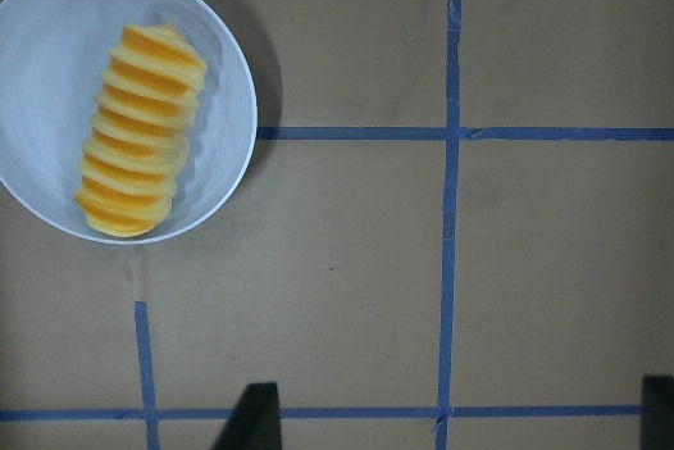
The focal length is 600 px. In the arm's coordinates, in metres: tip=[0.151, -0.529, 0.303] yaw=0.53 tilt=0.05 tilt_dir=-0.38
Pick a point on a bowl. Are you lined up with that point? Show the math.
Bowl: pixel (64, 18)
Spot straight below the gripper: (416, 193)
Error right in the picture ≈ -0.249 m
Error up in the picture ≈ 0.137 m
Picture right, in the arm's axes = (cos(yaw), sin(yaw)) = (cos(0.53), sin(0.53)) = (0.863, 0.506)
Picture up, in the arm's axes = (-sin(yaw), cos(yaw)) = (-0.506, 0.863)
Move = error right × picture right + error up × picture up = -0.249 × (0.863, 0.506) + 0.137 × (-0.506, 0.863) = (-0.284, -0.008) m
Target = tip + move = (0.151, -0.529) + (-0.284, -0.008) = (-0.133, -0.537) m
Length of the move = √((-0.284)² + (-0.008)²) = 0.284 m
Lined up (within 0.02 m)? 0.284 ≥ 0.02, so no
